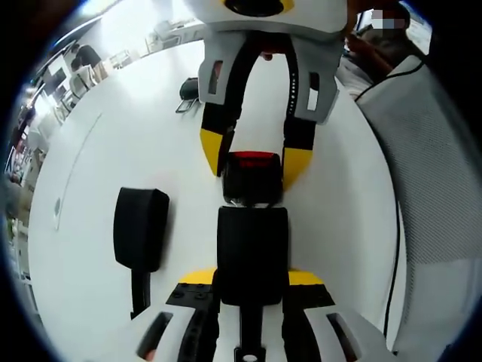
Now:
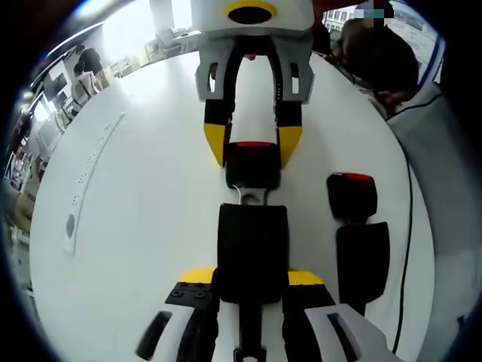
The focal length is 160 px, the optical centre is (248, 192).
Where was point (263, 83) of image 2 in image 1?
hidden
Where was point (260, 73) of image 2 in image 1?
hidden
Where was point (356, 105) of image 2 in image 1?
hidden
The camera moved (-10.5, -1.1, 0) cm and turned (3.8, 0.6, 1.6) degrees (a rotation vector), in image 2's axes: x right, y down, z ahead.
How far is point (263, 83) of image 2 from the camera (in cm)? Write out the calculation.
Match in image 1: hidden, so can't triangulate
Depth ≈ 25.5 cm
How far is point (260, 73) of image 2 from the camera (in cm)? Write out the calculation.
Match in image 1: hidden, so can't triangulate
Depth ≈ 27.9 cm
